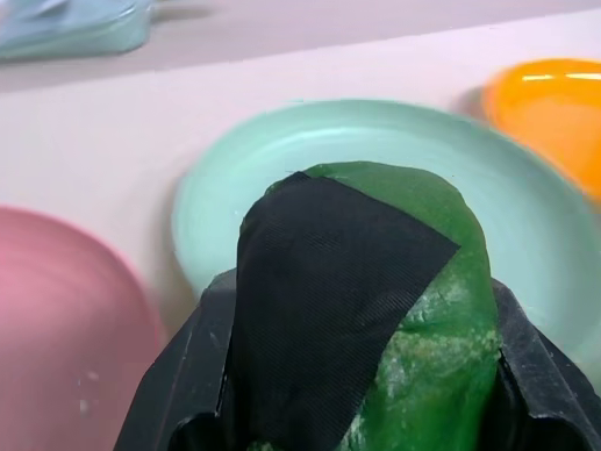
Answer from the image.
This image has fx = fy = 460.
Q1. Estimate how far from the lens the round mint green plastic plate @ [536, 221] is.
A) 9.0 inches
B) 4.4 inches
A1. A

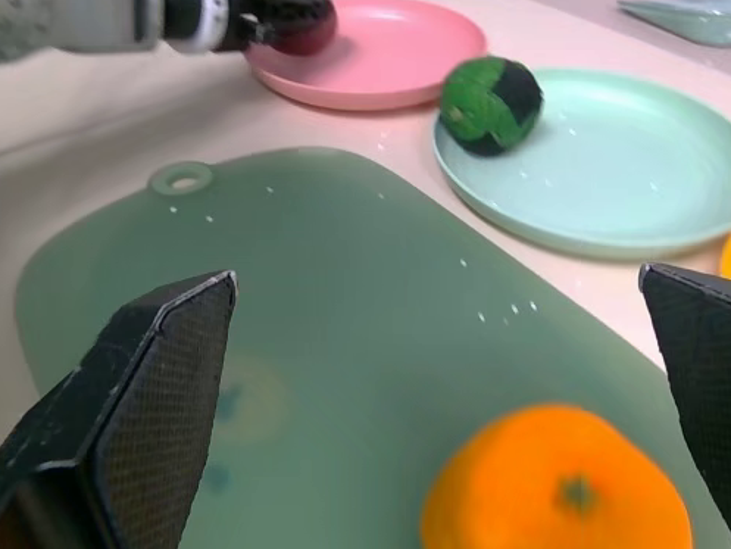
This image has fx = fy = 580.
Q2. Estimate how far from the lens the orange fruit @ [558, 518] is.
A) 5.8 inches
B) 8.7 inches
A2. A

